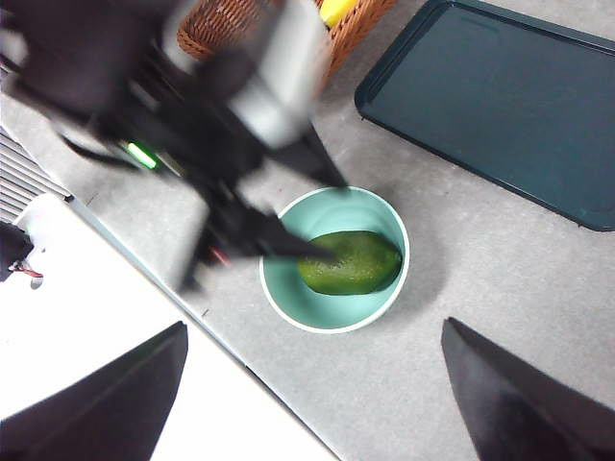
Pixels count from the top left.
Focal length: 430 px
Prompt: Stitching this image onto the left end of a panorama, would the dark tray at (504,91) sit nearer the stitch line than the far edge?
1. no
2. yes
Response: 2

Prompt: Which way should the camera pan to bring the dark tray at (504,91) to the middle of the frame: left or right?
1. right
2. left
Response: 1

